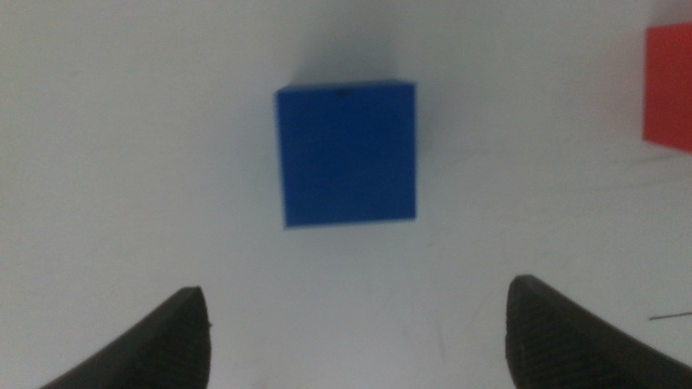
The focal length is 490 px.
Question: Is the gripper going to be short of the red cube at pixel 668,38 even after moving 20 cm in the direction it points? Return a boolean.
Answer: False

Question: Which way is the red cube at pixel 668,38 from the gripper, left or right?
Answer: Right.

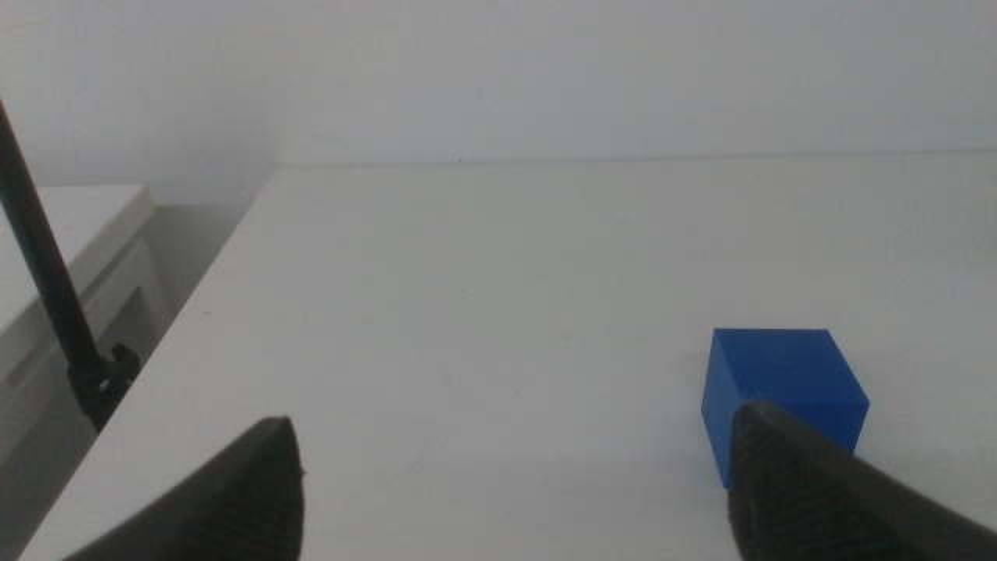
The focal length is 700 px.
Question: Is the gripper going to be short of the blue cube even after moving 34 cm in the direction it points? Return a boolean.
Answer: False

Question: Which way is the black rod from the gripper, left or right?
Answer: Left.

